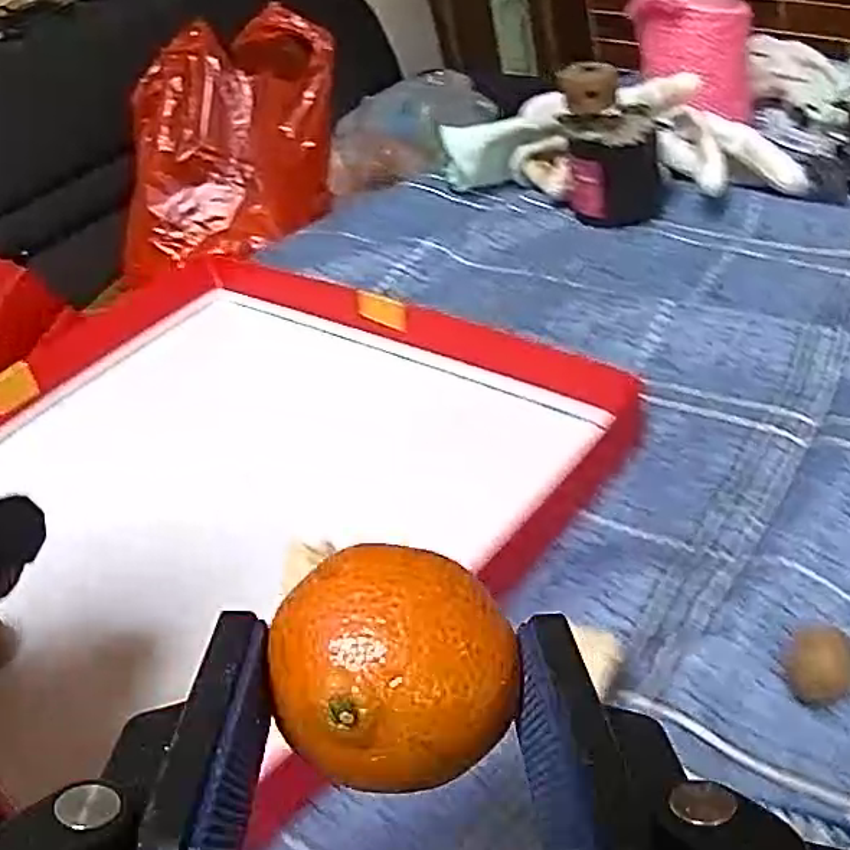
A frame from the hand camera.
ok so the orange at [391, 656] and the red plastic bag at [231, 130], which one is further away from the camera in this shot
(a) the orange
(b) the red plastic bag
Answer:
(b)
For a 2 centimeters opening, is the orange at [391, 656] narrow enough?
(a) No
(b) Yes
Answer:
(a)
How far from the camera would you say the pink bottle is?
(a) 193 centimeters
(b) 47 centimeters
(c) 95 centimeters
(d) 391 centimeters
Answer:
(b)
